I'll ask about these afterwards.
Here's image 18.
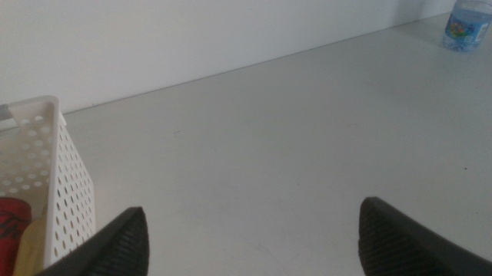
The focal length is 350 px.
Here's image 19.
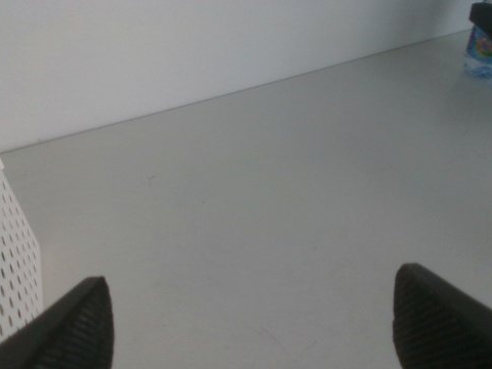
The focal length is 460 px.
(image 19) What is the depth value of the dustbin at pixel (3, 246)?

~35.8cm.

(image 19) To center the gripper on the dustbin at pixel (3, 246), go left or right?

Left.

